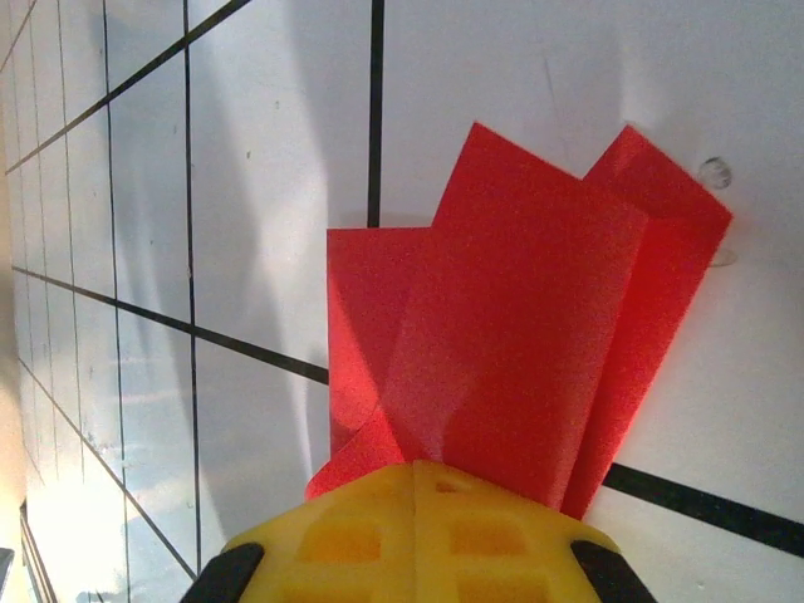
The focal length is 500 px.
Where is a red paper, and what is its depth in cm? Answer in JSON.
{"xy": [479, 333], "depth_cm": 7.8}
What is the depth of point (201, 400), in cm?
17.8
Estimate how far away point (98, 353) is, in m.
0.28
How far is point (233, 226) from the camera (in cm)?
15.1
